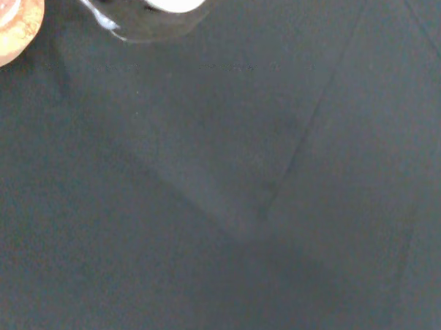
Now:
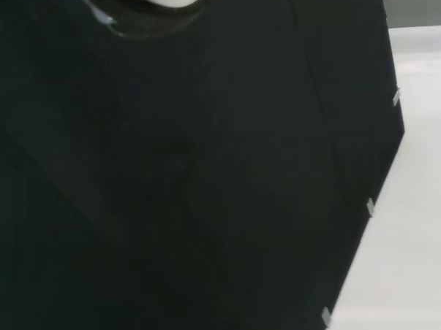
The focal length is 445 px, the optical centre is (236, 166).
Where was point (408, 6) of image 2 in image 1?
out of view
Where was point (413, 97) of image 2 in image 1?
out of view
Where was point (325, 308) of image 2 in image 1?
out of view
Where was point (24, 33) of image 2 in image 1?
[108, 49]
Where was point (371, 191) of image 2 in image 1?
out of view
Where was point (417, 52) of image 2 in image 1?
out of view
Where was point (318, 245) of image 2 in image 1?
out of view
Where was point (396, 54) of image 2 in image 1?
out of view
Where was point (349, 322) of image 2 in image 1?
out of view
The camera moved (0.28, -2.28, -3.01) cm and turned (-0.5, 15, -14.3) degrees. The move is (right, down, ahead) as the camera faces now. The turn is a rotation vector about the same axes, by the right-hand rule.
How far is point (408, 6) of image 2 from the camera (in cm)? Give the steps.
Same point in image 1: out of view, so can't triangulate
Depth ≈ 143.9 cm
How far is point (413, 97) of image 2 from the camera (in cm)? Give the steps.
Same point in image 1: out of view, so can't triangulate
Depth ≈ 120.8 cm
